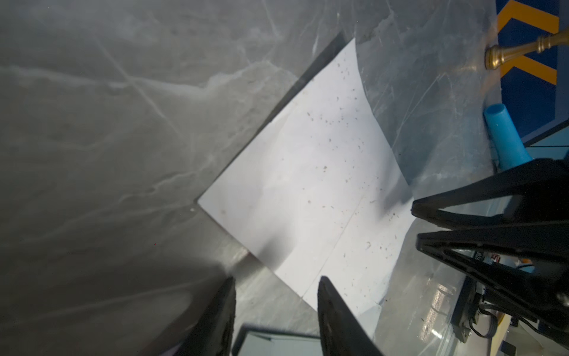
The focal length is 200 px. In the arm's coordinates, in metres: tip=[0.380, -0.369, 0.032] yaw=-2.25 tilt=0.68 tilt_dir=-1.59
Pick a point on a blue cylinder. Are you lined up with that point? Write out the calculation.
Blue cylinder: pixel (504, 136)
Where the gripper would land if it went straight down: (265, 274)
Offset right in the image ≈ 0.400 m
Offset up in the image ≈ 0.089 m
Image right, in the arm's axes = (cos(yaw), sin(yaw)) = (cos(-2.25), sin(-2.25)) = (-0.628, -0.778)
Image up, in the arm's axes = (-sin(yaw), cos(yaw)) = (0.778, -0.628)
Move = offset right × image right + offset up × image up = 0.400 × (-0.628, -0.778) + 0.089 × (0.778, -0.628) = (-0.182, -0.367) m
Goal = tip + move = (0.380, -0.369) + (-0.182, -0.367) = (0.198, -0.736) m
Length of the move = √((-0.182)² + (-0.367)²) = 0.410 m
Lined up (within 0.02 m)? 0.410 ≥ 0.02, so no
